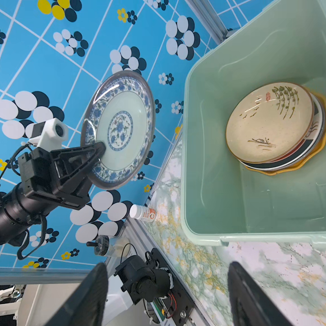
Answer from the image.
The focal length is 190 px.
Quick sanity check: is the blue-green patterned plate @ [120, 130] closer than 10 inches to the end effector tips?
yes

